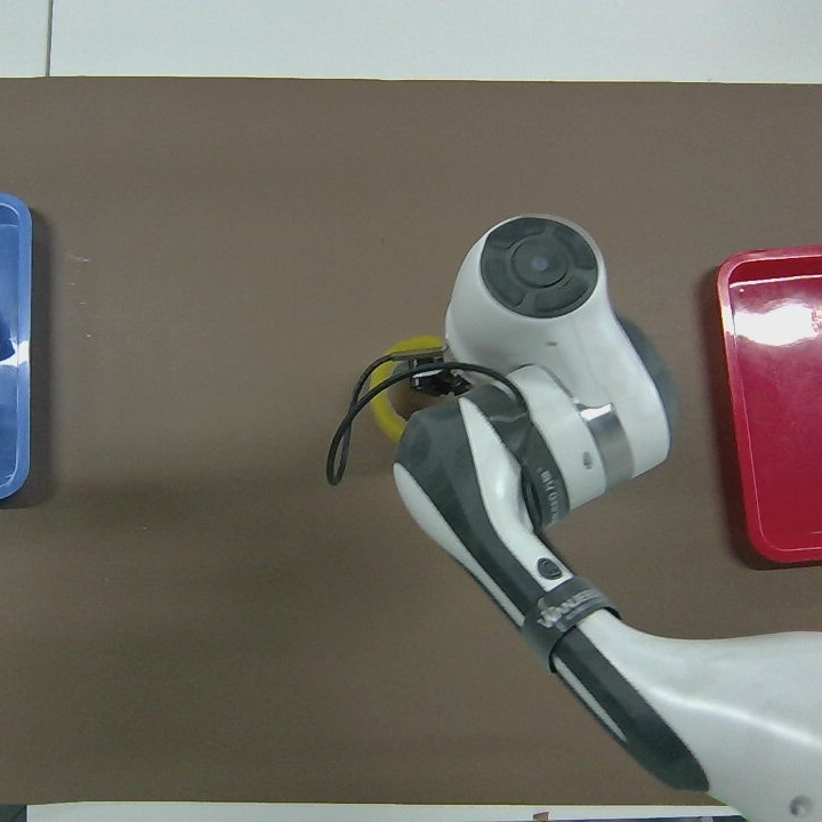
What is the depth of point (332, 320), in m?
0.87
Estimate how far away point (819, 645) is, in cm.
36.1
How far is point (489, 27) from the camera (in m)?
0.91
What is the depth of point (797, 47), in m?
0.91
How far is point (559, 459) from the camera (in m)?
0.46
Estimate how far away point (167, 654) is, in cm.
83.5
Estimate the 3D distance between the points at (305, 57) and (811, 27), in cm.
58.9
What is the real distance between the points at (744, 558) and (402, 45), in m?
0.69
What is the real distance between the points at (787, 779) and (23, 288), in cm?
80.8
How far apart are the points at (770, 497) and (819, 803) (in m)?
0.57
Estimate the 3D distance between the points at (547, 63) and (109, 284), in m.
0.56
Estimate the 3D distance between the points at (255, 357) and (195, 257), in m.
0.13
